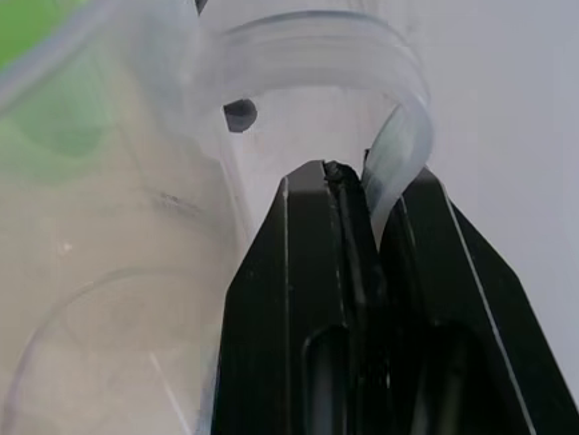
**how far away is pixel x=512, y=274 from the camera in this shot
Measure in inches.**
2.5 inches

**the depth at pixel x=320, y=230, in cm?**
6.7 centimeters

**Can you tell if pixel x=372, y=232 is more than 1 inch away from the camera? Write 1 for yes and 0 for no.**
1

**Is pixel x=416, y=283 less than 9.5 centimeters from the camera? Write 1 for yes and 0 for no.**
1

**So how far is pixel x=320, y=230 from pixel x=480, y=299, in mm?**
21 millimeters

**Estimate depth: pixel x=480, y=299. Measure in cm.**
6.0 centimeters

